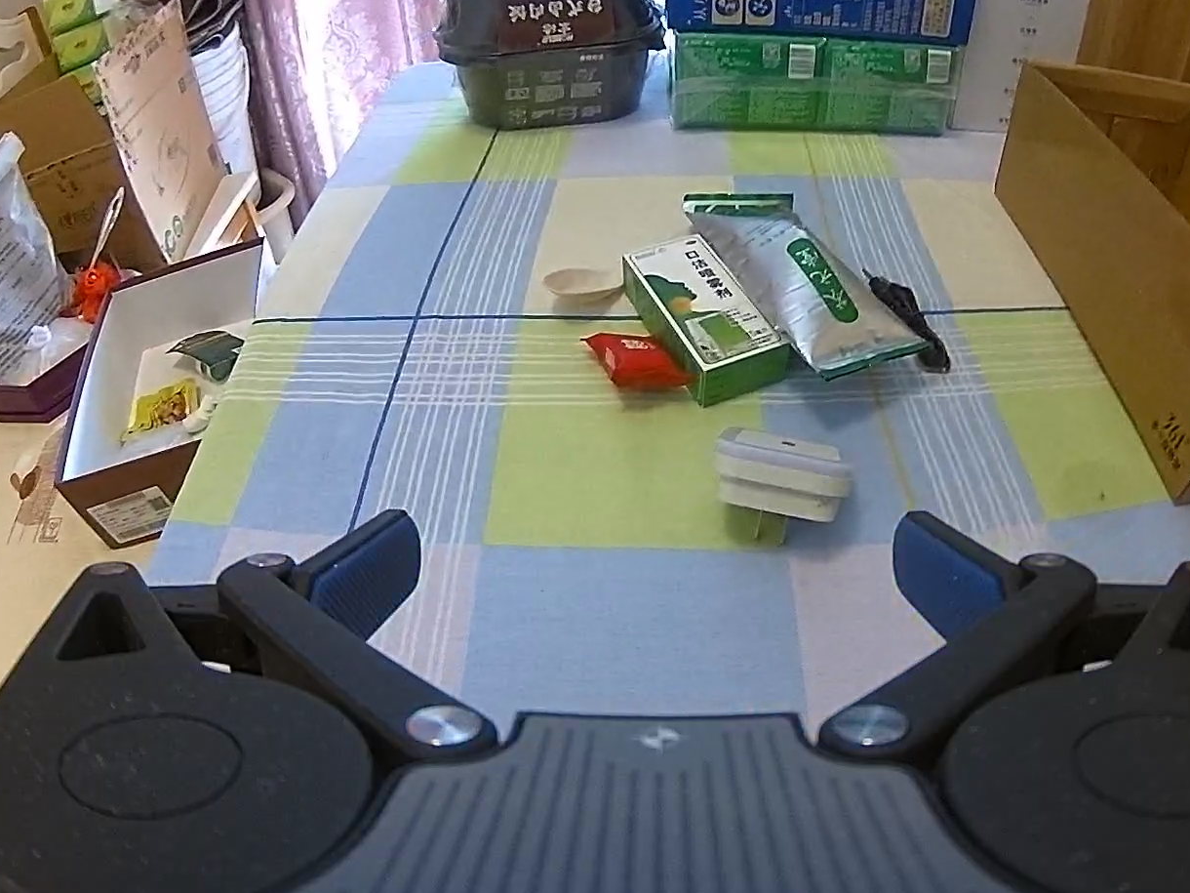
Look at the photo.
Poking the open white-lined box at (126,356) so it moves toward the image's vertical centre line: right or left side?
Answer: left
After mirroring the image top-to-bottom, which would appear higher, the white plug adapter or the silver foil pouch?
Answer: the white plug adapter
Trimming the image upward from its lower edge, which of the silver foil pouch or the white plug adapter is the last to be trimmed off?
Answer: the silver foil pouch
